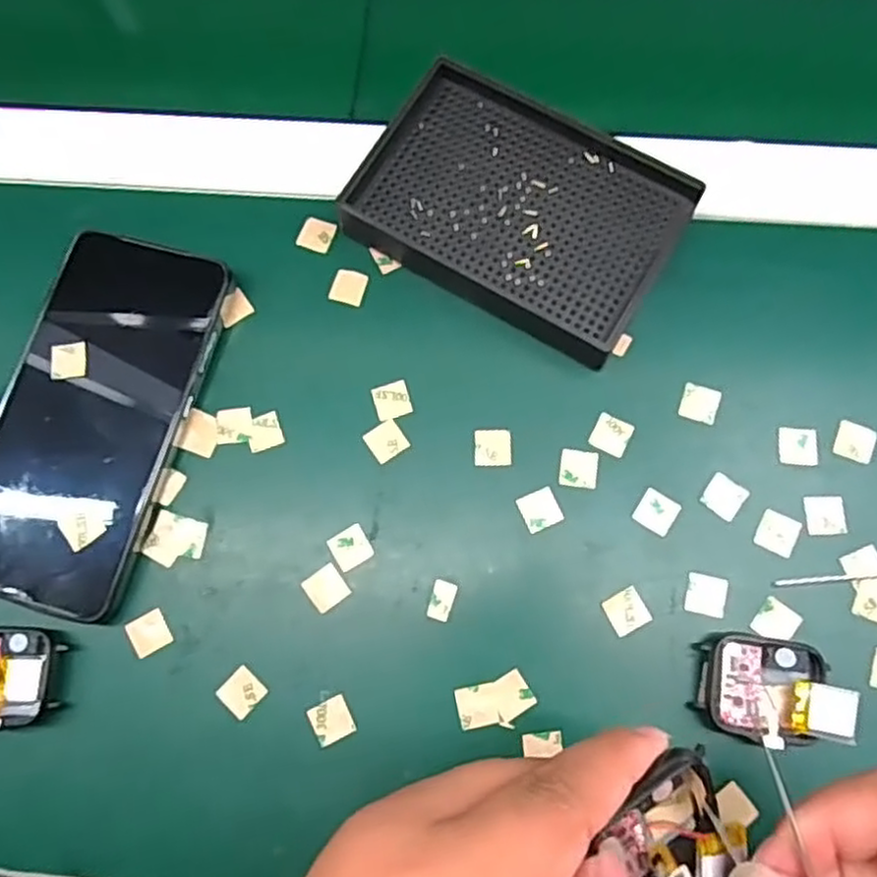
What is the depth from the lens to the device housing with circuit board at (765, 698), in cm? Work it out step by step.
Opposite edges: (696, 686), (859, 702)
Actual size across the view ≈ 6.2 cm
Size in pixels = √((859 − 696)² + (702 − 686)²) = 164 px
Focal length ≈ 720 px
Depth = focal length × actual size / size in pixels = 720 × 6.2 / 164 = 27.2 cm
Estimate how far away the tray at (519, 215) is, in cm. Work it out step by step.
Opposite edges: (386, 127), (656, 276)
Actual size across the view ≈ 14.0 cm
Size in pixels = √((656 − 386)² + (276 − 127)²) = 308 px
Depth = focal length × actual size / size in pixels = 720 × 14.0 / 308 = 32.7 cm
